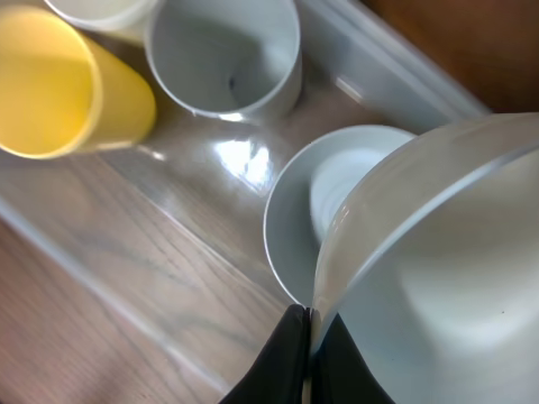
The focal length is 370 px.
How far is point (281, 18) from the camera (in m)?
0.25
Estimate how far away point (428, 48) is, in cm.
25.0
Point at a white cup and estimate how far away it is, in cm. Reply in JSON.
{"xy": [222, 43], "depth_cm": 24.1}
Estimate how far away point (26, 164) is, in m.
0.29
